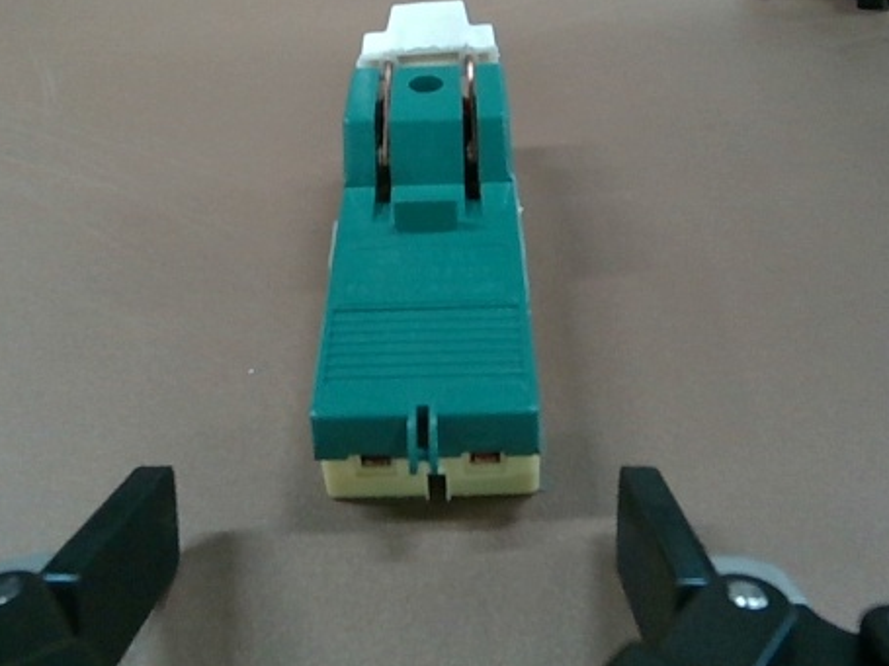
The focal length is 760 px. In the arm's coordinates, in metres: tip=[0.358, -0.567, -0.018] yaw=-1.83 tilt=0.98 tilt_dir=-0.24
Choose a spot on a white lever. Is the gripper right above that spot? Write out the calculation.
White lever: pixel (428, 36)
Spot straight below the gripper: (396, 513)
Gap right in the picture ≈ 0.010 m
Gap up in the picture ≈ 0.112 m
Picture right, in the arm's axes = (cos(yaw), sin(yaw)) = (cos(-1.83), sin(-1.83)) = (-0.256, -0.967)
Picture up, in the arm's axes = (-sin(yaw), cos(yaw)) = (0.967, -0.256)
Move = gap right × picture right + gap up × picture up = 0.010 × (-0.256, -0.967) + 0.112 × (0.967, -0.256) = (0.106, -0.038) m
Goal = tip + move = (0.358, -0.567) + (0.106, -0.038) = (0.464, -0.605) m
Length of the move = √(0.106² + (-0.038)²) = 0.113 m
Lined up (within 0.02 m)? 0.113 ≥ 0.02, so no
